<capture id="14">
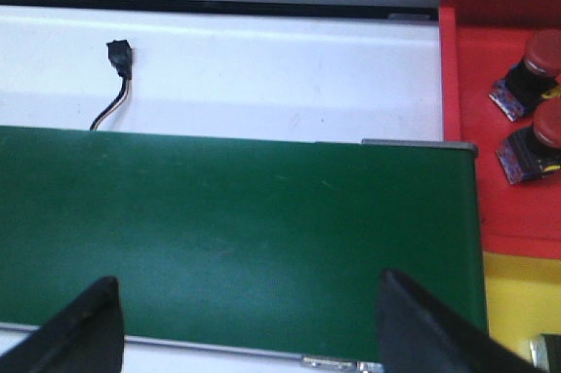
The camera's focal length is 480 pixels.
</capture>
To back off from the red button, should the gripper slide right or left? left
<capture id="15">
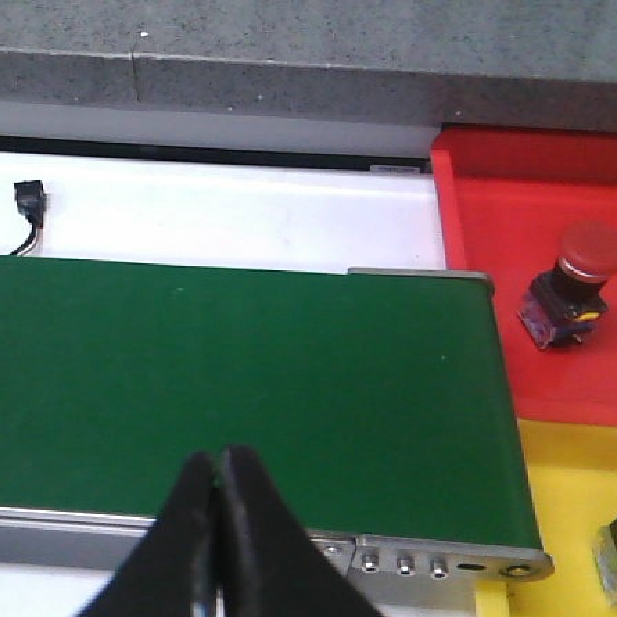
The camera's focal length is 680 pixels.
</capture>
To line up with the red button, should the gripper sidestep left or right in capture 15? right
